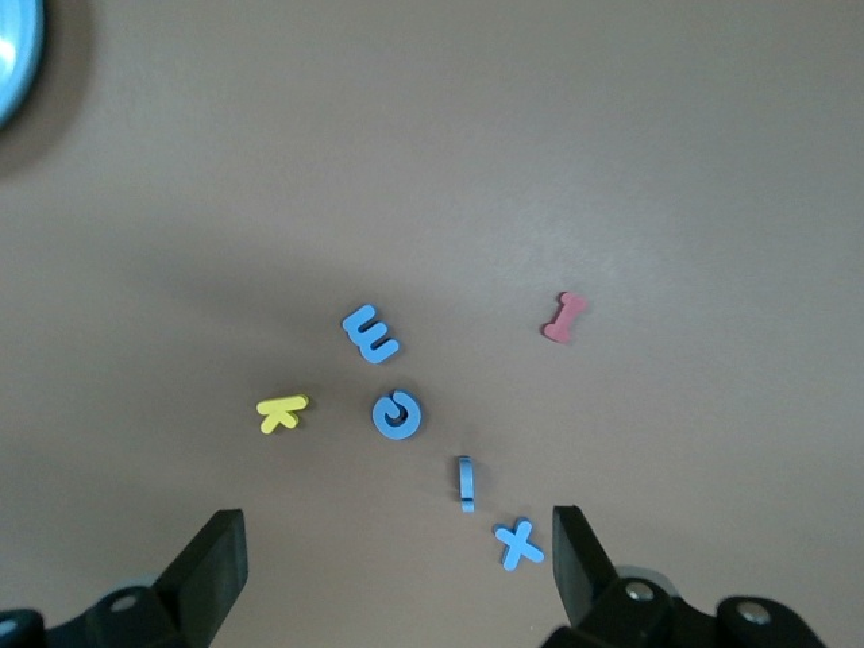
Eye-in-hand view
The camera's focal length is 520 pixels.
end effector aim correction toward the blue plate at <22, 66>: 24.4 centimetres left, 20.1 centimetres up.
